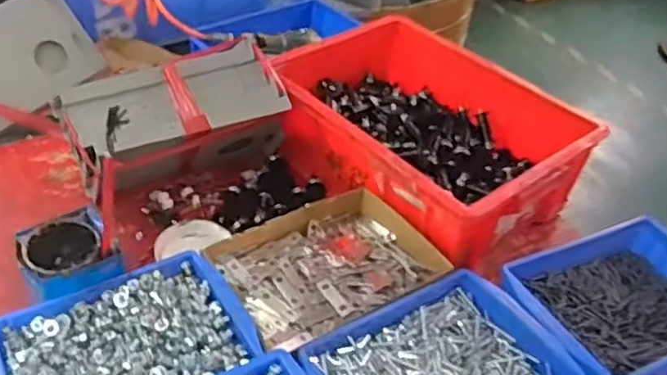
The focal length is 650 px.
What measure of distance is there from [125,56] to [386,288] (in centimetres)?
67.1

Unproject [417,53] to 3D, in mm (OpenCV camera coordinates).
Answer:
(140, -227, 1118)

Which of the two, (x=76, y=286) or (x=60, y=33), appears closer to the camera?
(x=76, y=286)

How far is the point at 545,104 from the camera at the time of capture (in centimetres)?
96.8

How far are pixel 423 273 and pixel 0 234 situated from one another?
1.835ft

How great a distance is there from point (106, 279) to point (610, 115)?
2347 mm

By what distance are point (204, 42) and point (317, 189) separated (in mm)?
366

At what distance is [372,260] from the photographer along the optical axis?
2.745 ft

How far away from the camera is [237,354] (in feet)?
2.161

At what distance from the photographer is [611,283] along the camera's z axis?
2.811 ft

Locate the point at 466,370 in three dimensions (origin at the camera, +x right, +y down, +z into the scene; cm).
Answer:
(14.1, 19.6, 72.1)

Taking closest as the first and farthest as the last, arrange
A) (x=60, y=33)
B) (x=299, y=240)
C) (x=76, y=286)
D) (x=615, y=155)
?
(x=76, y=286) → (x=299, y=240) → (x=60, y=33) → (x=615, y=155)

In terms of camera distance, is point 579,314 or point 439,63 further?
point 439,63

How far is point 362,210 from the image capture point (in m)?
0.895

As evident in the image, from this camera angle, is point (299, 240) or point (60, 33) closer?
point (299, 240)

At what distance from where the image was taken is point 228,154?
94.1 centimetres

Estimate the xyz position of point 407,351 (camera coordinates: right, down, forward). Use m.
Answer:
(0.078, 0.176, 0.712)

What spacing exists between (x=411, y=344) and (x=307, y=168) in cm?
33.4

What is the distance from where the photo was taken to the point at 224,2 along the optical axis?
127.7cm

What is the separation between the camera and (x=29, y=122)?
0.960 m

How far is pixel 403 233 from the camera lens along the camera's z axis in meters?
0.846

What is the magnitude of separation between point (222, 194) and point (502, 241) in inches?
15.73

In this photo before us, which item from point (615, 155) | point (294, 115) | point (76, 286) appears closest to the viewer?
point (76, 286)
